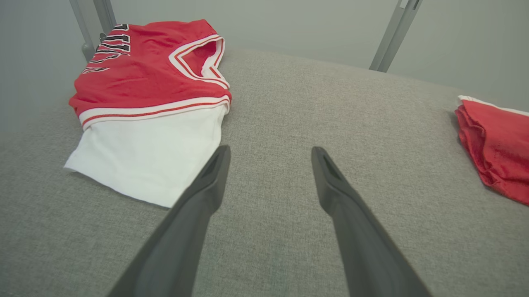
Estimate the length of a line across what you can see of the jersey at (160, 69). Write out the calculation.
Physical size ≈ 19.6 cm
Opposite edges: (75, 81), (220, 61)
Size in the image = √((220 - 75)² + (81 - 61)²) = 146 px
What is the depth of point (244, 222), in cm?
16.1
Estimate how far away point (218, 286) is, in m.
0.136
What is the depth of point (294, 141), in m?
0.222
